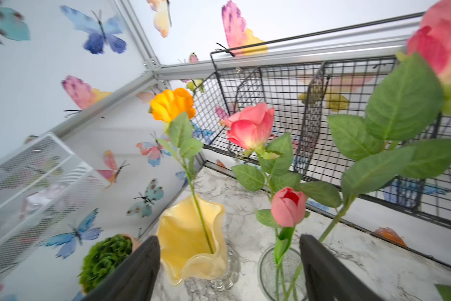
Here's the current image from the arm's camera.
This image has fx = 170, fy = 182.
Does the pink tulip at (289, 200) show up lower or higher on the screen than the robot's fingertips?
higher
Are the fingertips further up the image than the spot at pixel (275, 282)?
yes
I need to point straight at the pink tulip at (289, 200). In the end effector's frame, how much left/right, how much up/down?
2.6 in to the right, 1.5 in down
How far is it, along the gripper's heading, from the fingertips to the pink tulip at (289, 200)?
3.1 in
